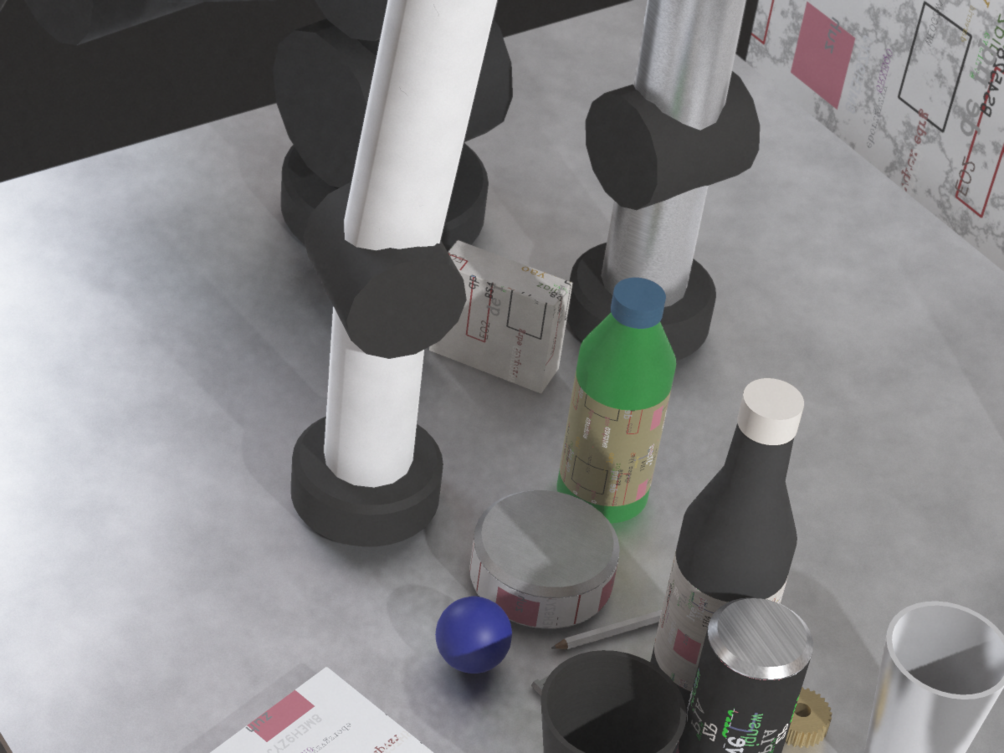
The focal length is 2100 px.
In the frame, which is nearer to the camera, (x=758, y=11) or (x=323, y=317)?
(x=323, y=317)

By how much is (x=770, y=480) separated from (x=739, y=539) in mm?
37

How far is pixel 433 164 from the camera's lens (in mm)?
1081

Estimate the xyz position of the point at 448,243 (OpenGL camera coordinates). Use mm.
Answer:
(-36, 91, -1431)

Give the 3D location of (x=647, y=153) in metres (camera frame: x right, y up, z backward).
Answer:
(0.089, 0.136, -1.275)

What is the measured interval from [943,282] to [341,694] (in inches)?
22.92

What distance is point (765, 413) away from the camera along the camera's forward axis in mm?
1017

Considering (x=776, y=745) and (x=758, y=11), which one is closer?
(x=776, y=745)

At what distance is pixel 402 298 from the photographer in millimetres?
1120

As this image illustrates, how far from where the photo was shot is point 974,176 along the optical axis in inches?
66.33

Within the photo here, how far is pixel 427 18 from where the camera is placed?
40.33 inches

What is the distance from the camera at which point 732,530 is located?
105.8 cm

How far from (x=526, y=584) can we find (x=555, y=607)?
0.072ft

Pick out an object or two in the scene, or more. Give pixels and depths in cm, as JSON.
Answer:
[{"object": "can", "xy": [545, 558], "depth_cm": 120.0}, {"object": "bottle", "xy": [733, 530], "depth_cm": 105.8}]

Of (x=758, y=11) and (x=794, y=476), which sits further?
(x=758, y=11)

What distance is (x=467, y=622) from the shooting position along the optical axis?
45.30 inches

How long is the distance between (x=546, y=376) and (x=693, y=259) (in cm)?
14.5

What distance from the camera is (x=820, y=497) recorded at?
131.1cm
